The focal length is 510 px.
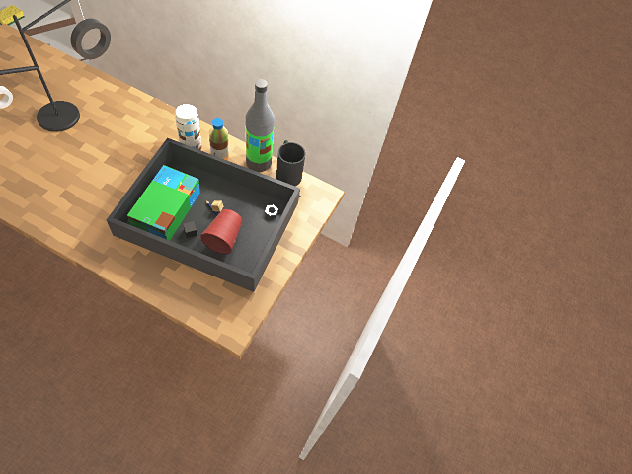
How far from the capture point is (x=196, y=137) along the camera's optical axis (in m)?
1.425

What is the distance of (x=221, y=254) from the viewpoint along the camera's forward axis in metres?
1.323

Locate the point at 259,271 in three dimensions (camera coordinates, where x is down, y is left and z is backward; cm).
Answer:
(8.3, 13.9, -124.0)

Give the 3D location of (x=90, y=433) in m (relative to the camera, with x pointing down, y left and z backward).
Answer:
(0.673, 0.775, -1.741)

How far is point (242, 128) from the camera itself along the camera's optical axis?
6.440 ft

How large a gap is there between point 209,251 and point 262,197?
22.1 cm

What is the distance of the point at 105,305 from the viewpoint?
1.979 metres

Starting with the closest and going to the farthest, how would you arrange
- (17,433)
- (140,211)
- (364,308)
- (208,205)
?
(140,211) → (208,205) → (17,433) → (364,308)

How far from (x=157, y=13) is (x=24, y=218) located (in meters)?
0.839

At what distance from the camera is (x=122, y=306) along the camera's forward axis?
78.15 inches

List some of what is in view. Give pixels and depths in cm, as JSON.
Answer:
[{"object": "cup", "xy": [223, 229], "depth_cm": 126.7}, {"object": "jar", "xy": [188, 125], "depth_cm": 137.2}, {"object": "box", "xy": [165, 202], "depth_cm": 130.8}]

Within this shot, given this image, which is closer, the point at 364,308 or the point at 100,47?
the point at 100,47

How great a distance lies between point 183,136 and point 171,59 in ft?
1.972

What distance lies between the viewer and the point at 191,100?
1983mm

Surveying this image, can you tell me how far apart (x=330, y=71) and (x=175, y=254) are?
2.381ft

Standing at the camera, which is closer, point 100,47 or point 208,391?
point 100,47

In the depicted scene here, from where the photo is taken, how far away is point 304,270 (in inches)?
85.06

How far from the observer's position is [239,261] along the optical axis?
131.9cm
